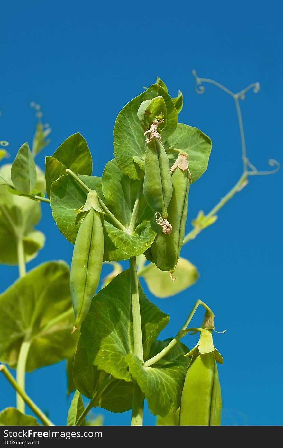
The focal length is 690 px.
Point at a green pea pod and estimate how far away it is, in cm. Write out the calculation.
Pixel: (87, 258)
Opposite edges: (74, 329), (94, 191)
Size in the image = √((94 - 74)² + (329 - 191)²) = 139 px
Physical size ≈ 7.0 cm
Depth = focal length · physical size / size in the image = 690 · 7.0 / 139 = 34.7 cm
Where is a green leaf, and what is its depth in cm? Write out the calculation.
Pixel: (118, 326)
Opposite edges: (103, 369), (129, 272)
Size in the image = √((129 - 103)² + (369 - 272)²) = 100 px
Physical size ≈ 5.5 cm
Depth = focal length · physical size / size in the image = 690 · 5.5 / 100 = 38.0 cm
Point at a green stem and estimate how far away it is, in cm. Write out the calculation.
Pixel: (136, 341)
Opposite edges: (133, 257), (139, 425)
Size in the image = √((139 - 133)² + (425 - 257)²) = 168 px
Physical size ≈ 9.0 cm
Depth = focal length · physical size / size in the image = 690 · 9.0 / 168 = 37.0 cm
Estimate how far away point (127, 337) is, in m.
0.38
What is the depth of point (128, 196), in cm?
40.8
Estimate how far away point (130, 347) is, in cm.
37.4
